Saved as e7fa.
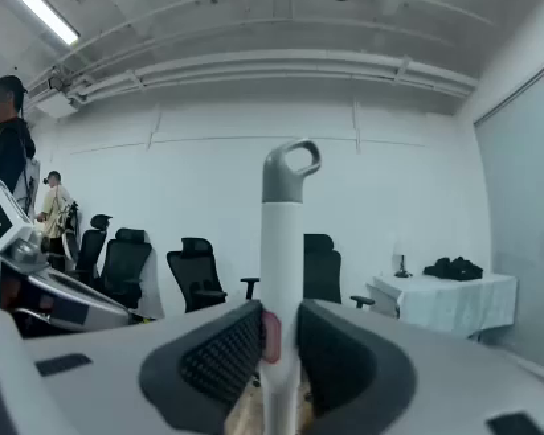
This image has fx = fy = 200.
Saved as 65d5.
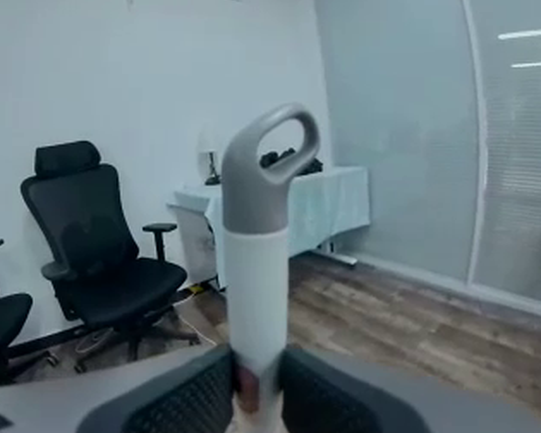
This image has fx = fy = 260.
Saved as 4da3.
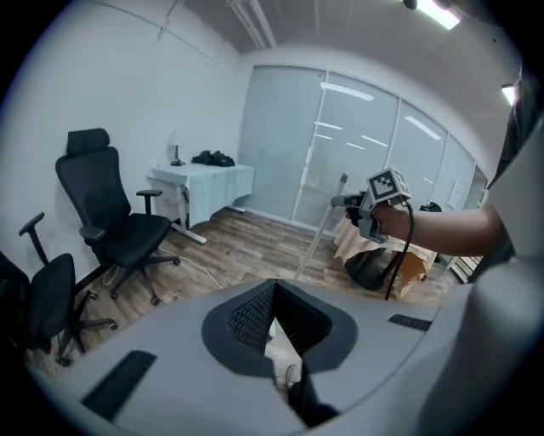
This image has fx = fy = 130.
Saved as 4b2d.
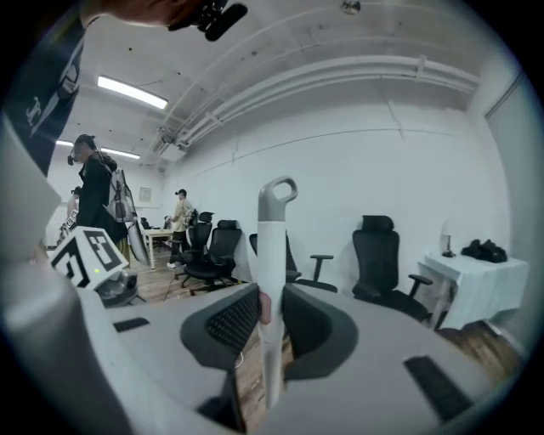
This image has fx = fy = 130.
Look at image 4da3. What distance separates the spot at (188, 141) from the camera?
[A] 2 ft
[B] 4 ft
[B] 4 ft
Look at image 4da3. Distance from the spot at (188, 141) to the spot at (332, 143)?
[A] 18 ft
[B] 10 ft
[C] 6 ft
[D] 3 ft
[C] 6 ft
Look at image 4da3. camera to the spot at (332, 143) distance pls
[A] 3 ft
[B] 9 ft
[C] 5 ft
[C] 5 ft
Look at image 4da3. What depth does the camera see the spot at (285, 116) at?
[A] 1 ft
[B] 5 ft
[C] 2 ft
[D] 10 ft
[B] 5 ft
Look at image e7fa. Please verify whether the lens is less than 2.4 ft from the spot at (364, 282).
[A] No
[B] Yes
[A] No
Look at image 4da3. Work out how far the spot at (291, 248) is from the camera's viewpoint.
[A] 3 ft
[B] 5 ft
[B] 5 ft
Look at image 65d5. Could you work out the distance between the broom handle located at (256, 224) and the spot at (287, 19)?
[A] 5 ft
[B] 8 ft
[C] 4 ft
[B] 8 ft
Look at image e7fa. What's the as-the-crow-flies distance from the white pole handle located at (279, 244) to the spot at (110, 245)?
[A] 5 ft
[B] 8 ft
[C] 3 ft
[B] 8 ft
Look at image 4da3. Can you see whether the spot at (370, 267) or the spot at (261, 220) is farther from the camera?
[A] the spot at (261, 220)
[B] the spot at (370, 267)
[A] the spot at (261, 220)
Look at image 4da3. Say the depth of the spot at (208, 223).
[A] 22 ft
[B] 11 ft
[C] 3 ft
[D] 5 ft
[D] 5 ft
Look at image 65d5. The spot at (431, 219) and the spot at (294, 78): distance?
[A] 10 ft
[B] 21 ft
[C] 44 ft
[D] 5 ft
[D] 5 ft
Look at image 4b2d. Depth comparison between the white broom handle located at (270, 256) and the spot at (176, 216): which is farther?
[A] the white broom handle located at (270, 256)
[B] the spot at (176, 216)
[B] the spot at (176, 216)
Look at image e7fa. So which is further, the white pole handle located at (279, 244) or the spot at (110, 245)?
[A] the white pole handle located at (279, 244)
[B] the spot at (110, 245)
[B] the spot at (110, 245)
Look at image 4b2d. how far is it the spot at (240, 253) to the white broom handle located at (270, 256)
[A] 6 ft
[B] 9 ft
[A] 6 ft
